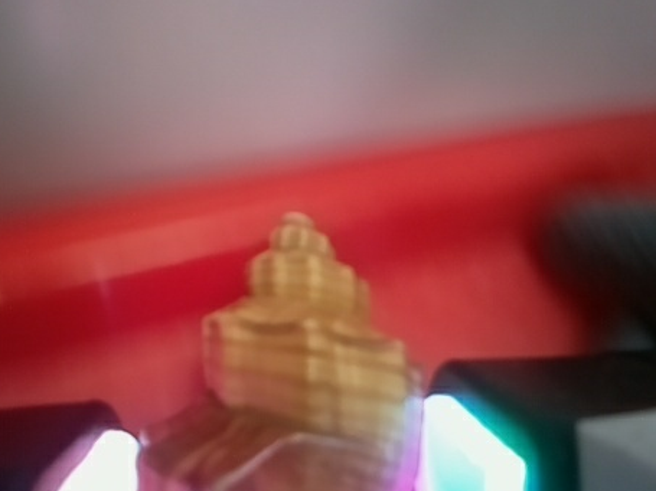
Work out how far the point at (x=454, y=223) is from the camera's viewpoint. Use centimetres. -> I'd estimate 9.6 cm.
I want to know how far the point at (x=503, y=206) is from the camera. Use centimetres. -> It's 9.9 cm away.
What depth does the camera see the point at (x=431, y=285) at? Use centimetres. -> 9.2 cm, roughly.
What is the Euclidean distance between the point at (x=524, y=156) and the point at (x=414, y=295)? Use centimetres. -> Roughly 3.8 cm.
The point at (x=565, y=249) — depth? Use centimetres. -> It's about 9.9 cm away.
